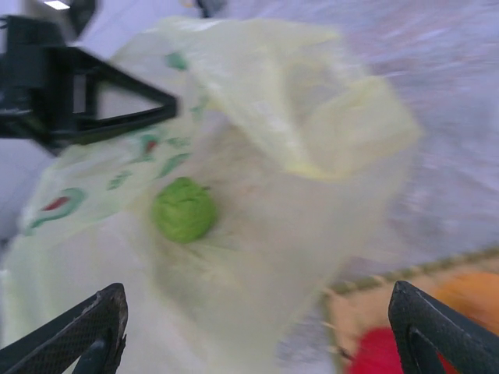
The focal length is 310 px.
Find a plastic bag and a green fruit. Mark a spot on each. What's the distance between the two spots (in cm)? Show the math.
Plastic bag: at (214, 301), depth ~ 32.2 cm
Green fruit: at (184, 209), depth ~ 33.6 cm
Offset across the image ~ 10.2 cm
Depth offset = 33.6 - 32.2 = 1.4 cm
Straight-line distance = sqrt(offset across the image**2 + depth offset**2) = sqrt(10.2**2 + 1.4**2) = 10.3 cm
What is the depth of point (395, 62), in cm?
39.7
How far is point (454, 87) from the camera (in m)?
0.34
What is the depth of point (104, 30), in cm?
62.5
